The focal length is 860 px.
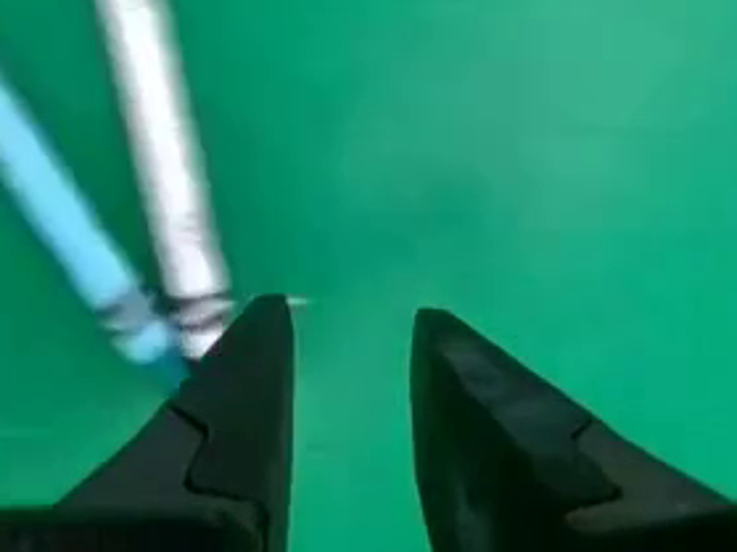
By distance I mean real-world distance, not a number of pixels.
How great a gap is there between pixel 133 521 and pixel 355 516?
0.449ft

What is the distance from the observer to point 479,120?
0.522 feet

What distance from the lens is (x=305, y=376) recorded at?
0.160 meters

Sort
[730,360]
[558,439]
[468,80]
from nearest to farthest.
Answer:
[558,439]
[468,80]
[730,360]

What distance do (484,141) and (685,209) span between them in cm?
4.4

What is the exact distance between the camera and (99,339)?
14.8 centimetres

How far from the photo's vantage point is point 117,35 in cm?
13.6

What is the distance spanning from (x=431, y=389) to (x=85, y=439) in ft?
0.267

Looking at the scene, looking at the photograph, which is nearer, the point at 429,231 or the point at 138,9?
the point at 138,9

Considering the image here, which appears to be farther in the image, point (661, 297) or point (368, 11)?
point (661, 297)

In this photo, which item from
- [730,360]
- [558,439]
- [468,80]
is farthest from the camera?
[730,360]

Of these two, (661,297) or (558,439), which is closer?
(558,439)

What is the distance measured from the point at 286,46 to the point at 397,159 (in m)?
0.029

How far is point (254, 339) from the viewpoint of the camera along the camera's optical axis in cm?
9.2

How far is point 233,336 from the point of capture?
93 mm

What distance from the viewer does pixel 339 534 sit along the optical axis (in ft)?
0.555

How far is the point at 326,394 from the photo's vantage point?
162mm

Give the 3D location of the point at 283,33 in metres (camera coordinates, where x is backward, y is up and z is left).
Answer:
(-0.146, 0.043, 0.015)

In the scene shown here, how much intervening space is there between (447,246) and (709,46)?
0.064 meters

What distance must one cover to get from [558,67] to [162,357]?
90mm

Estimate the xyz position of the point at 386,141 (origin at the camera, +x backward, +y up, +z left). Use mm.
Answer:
(-155, 25, -3)

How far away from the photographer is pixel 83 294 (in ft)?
0.477

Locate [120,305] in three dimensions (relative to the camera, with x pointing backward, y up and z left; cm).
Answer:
(-14.5, -0.5, 4.3)
